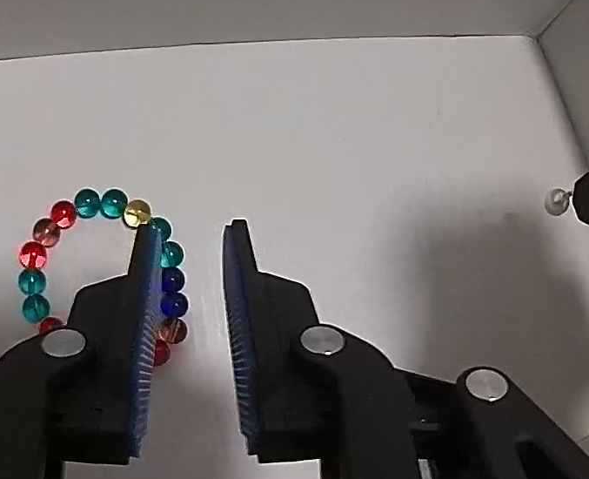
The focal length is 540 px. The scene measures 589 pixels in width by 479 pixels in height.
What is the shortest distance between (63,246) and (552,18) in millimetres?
282

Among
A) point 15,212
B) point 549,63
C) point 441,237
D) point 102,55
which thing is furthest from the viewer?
point 549,63

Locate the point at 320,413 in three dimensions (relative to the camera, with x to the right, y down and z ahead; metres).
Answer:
(0.004, 0.025, 0.075)

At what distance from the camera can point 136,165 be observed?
19.9cm

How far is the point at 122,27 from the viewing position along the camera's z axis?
19.4 cm

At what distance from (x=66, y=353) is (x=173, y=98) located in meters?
0.157

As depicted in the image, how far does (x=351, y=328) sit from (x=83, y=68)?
0.153 meters

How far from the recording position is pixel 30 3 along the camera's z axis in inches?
6.45

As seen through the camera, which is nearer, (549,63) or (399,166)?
(399,166)

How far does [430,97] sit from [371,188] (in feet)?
0.200

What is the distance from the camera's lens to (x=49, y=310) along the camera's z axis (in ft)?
0.578

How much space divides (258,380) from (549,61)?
285 millimetres

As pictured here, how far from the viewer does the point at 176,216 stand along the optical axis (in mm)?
199

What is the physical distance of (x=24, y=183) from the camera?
18.5cm

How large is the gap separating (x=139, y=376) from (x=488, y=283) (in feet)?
0.625

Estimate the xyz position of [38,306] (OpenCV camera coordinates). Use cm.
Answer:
(-8.8, 2.7, 17.3)

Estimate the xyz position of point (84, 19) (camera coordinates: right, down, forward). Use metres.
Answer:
(-0.080, -0.084, 0.182)

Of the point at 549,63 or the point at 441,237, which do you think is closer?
the point at 441,237

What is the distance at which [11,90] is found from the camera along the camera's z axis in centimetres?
19.0

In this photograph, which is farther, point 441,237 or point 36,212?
point 441,237

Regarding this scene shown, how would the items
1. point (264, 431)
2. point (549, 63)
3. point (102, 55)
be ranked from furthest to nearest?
1. point (549, 63)
2. point (102, 55)
3. point (264, 431)

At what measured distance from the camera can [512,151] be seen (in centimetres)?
25.7

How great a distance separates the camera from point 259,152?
216 mm
